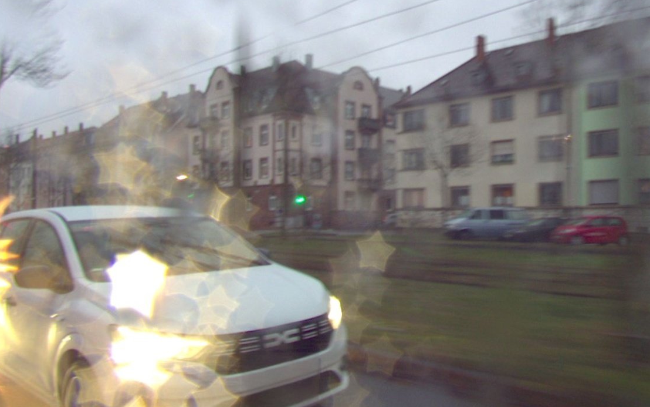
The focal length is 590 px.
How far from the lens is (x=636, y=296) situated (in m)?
8.28

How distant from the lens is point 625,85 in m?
34.6

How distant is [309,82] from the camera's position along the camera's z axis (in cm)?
2490

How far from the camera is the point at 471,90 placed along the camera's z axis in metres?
43.7

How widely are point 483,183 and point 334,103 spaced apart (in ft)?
84.8

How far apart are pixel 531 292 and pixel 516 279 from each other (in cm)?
209

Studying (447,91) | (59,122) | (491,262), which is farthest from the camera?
(447,91)

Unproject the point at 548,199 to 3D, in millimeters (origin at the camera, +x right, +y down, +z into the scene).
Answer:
(15582, -282, 39043)

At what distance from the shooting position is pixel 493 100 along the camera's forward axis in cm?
4188

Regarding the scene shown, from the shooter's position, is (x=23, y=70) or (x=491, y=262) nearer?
(x=491, y=262)

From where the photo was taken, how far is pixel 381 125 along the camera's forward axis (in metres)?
69.2

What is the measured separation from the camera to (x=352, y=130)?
66.0m

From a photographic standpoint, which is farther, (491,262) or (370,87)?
(370,87)

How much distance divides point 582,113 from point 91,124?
3143 centimetres

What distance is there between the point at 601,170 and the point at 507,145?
725cm

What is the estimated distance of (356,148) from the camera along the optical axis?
66443 mm

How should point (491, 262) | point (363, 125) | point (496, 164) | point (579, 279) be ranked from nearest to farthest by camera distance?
point (579, 279) < point (491, 262) < point (496, 164) < point (363, 125)

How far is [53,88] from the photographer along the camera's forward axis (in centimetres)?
1903

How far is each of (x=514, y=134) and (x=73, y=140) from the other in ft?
106

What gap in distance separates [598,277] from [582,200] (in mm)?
28251

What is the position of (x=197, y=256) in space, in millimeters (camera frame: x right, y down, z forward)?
(-1055, 437, 5153)

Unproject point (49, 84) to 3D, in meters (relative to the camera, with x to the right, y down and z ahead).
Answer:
(-7.94, -3.38, 18.22)

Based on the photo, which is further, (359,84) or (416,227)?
(359,84)
